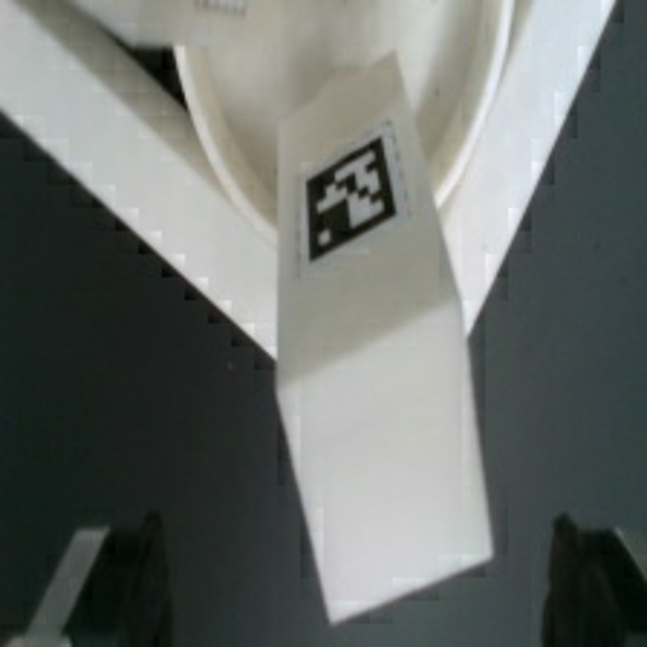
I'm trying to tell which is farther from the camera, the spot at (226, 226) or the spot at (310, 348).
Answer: The spot at (226, 226) is farther.
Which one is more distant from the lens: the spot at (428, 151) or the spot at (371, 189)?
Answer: Probably the spot at (428, 151).
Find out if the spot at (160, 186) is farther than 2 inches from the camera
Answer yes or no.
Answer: yes
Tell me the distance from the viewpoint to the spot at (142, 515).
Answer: Around 8.2 inches.
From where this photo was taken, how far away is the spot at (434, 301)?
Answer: Roughly 3.1 inches from the viewpoint.
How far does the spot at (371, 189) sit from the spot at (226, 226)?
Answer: Just about 2.4 inches.
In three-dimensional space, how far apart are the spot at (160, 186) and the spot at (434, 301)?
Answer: My estimate is 3.9 inches.
